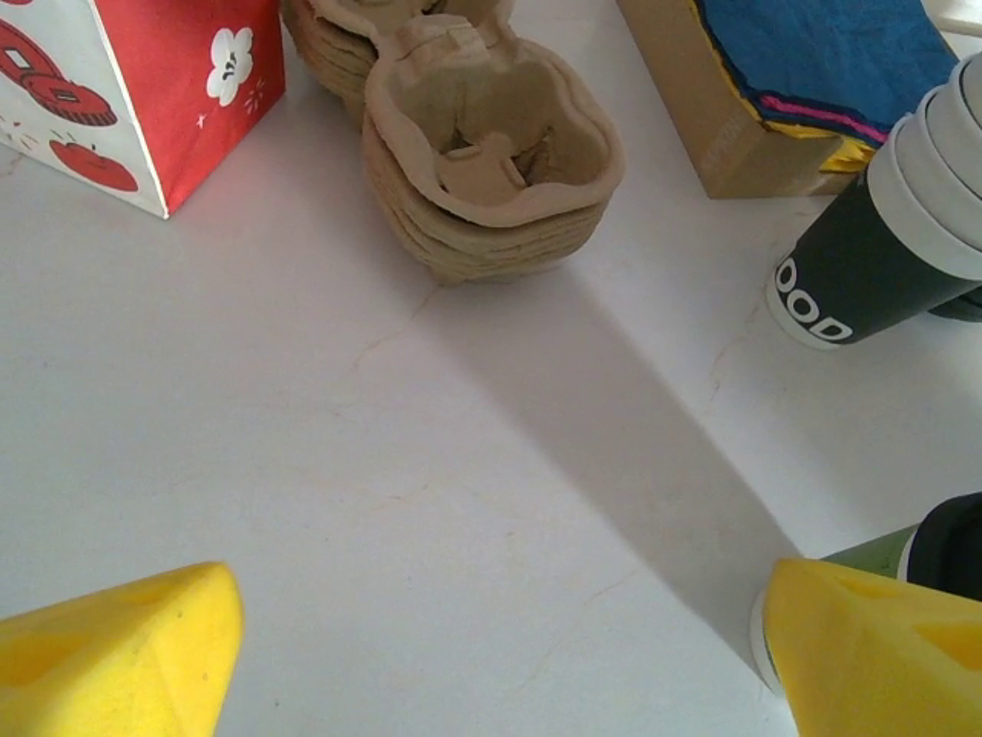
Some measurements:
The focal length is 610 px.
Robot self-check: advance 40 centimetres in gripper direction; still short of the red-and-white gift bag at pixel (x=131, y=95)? No
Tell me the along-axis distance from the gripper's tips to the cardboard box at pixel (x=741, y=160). That'd be 30.9 centimetres.
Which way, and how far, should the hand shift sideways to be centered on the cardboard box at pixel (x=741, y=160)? Probably 14.6 centimetres right.
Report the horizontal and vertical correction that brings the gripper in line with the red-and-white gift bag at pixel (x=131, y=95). 14.1 centimetres left and 6.7 centimetres up.
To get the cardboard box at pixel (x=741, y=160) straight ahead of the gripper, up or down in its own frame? Move up.
